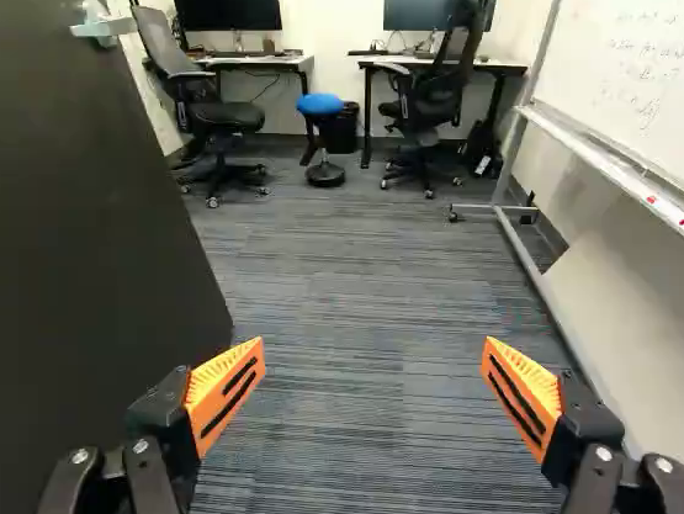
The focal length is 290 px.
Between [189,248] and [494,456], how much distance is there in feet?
3.625

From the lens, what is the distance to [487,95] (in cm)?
259.3

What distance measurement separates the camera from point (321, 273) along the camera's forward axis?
152.0cm

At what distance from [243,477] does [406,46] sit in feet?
9.801

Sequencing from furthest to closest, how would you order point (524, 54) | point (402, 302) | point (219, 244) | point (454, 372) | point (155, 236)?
point (524, 54), point (219, 244), point (402, 302), point (454, 372), point (155, 236)

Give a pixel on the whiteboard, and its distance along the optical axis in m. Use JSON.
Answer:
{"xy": [662, 68], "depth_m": 0.710}

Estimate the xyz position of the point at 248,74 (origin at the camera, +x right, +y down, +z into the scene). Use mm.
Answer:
(-833, -1635, 2839)

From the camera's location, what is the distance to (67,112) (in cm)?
51.6

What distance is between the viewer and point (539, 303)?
129.9 centimetres

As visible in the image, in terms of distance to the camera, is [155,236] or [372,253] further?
[372,253]

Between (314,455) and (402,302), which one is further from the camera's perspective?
(402,302)

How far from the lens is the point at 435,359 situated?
109.0cm

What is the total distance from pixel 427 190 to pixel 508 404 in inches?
85.36

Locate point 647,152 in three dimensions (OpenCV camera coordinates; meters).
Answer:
(0.825, -0.285, 0.740)

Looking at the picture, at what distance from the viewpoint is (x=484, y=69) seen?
2.197m

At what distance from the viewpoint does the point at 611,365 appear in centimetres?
89.2

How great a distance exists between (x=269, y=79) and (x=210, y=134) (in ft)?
4.024

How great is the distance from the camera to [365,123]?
2.736 meters
